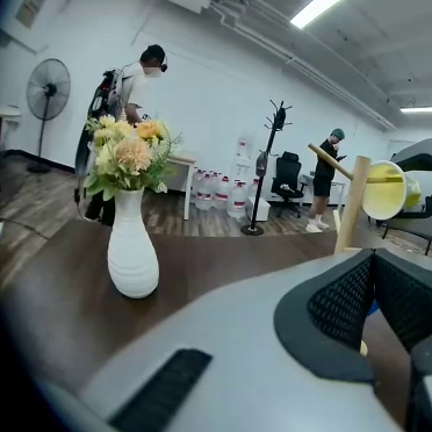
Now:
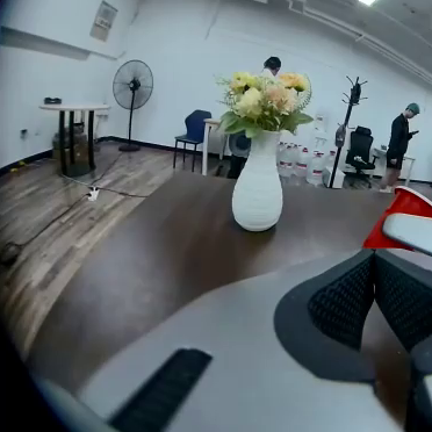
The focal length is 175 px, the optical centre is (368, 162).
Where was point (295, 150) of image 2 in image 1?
[214, 179]
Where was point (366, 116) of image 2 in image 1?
[291, 141]
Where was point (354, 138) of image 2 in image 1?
[280, 165]
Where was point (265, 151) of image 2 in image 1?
[127, 214]
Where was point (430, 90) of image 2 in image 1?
[358, 115]
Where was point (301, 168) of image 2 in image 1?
[221, 200]
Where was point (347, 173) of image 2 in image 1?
[273, 203]
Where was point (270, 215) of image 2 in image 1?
[145, 282]
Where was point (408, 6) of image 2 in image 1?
[341, 33]
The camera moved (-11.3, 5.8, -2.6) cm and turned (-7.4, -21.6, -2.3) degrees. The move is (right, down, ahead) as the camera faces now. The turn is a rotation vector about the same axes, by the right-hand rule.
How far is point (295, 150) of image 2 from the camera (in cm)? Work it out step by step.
Same point in image 1: (214, 179)
Lens distortion: too large to triangulate
Depth ≈ 271.1 cm
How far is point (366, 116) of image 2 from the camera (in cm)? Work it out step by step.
Same point in image 1: (291, 141)
Lens distortion: small
Corrected for the turn = (291, 141) rotated by (7.4, 21.6, 2.3) degrees = (362, 119)
Shift in x = 362 − 366 = -4 px, too small to triangulate
Depth ≈ 349.2 cm
